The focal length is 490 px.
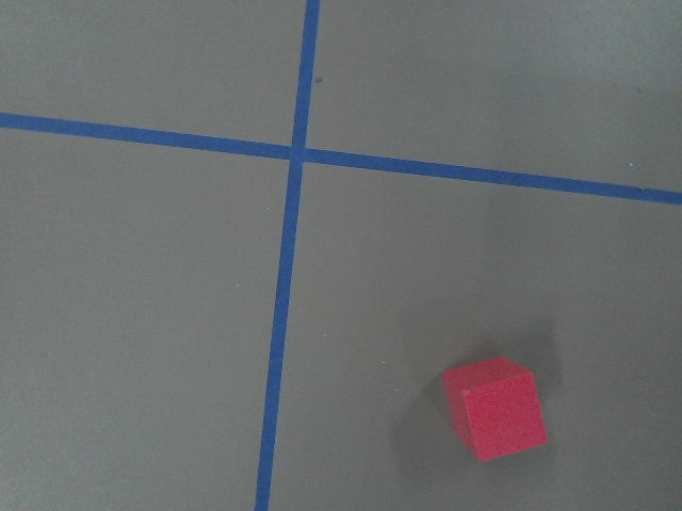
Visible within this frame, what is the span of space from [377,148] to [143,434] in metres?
0.266

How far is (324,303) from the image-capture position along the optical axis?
0.363 meters

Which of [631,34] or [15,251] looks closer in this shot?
[15,251]

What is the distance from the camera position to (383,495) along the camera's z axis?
0.368 meters

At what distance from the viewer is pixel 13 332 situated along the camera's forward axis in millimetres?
342

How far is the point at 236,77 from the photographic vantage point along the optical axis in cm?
35.5

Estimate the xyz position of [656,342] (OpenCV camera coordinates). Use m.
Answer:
(0.248, 0.067, 0.387)

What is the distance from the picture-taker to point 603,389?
0.383 meters

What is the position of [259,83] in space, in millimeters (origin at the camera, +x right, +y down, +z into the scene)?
(-59, -126, 357)

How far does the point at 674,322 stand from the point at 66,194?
1.528ft

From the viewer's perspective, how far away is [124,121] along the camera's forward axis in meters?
0.349

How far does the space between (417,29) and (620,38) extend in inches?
6.34

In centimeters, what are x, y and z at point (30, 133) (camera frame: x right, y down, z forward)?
(-21.6, -8.6, 34.3)

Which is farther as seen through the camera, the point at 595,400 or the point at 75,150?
the point at 595,400

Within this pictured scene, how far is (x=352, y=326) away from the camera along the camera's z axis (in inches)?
14.36

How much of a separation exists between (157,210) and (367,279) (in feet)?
0.520

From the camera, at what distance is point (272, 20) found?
1.171ft

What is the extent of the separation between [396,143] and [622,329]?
0.747 ft

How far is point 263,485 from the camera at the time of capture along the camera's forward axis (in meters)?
0.360

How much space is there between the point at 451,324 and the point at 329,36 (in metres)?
0.231
